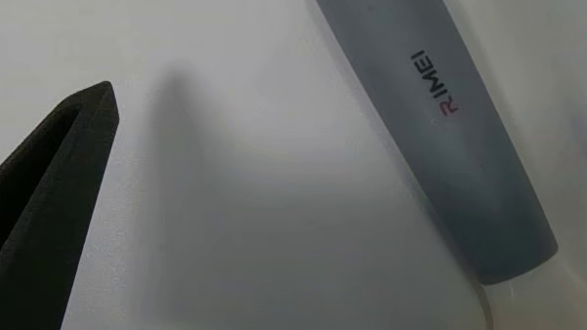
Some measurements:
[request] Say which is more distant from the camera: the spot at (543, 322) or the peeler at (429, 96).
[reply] The spot at (543, 322).
